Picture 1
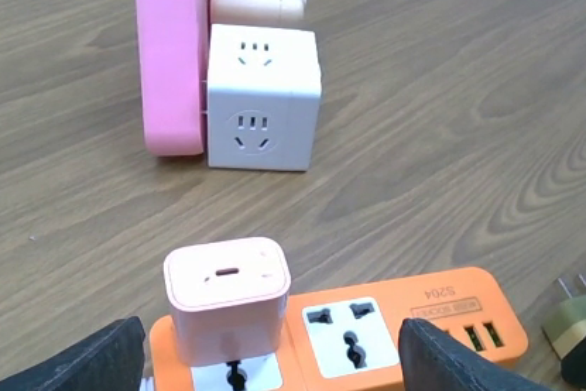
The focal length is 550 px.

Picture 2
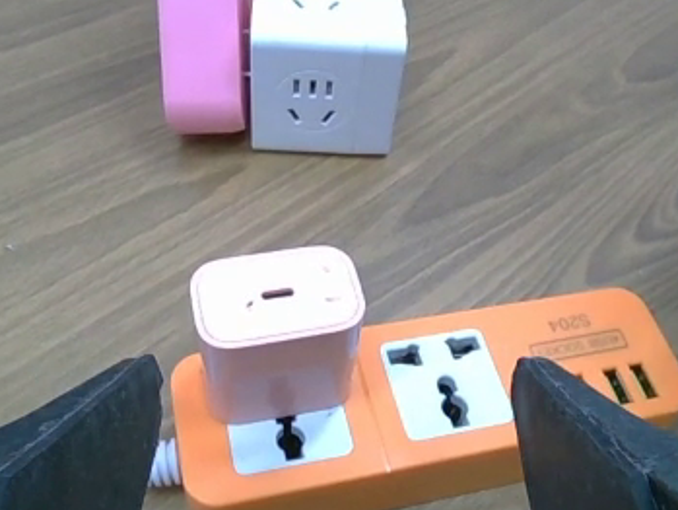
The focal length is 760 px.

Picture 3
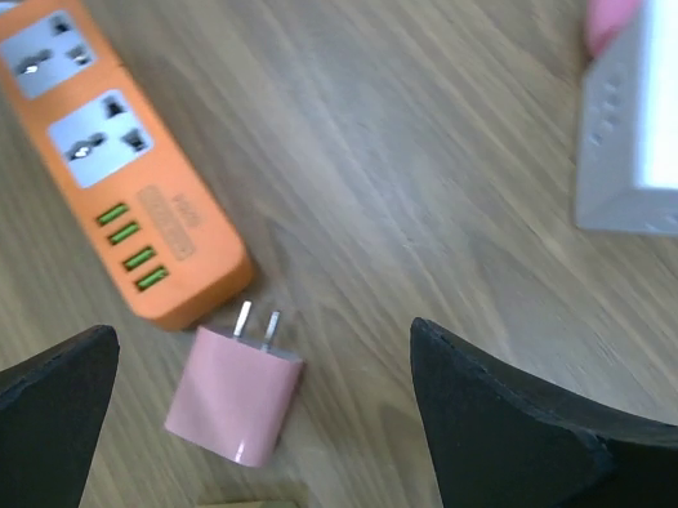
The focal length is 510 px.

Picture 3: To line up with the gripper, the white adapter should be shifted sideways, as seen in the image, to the left.
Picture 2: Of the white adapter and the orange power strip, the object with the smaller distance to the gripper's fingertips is the orange power strip.
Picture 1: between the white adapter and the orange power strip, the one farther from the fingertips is the white adapter.
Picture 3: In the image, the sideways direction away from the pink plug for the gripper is right.
